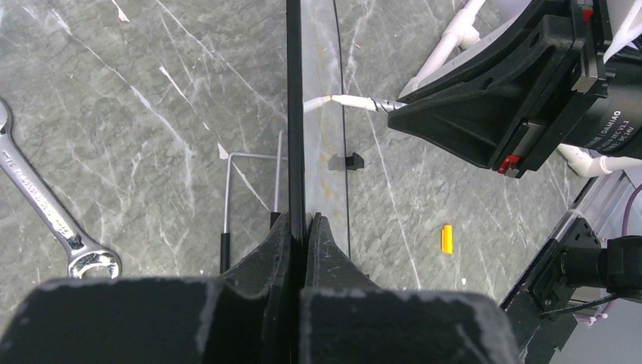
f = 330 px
(1) The wrench at (45, 205) is on the left or the right of the end effector?
Solution: left
(2) Distance the end effector must still advance to come level with the wrench at (45, 205)? In cm, please.
Solution: 9.8 centimetres
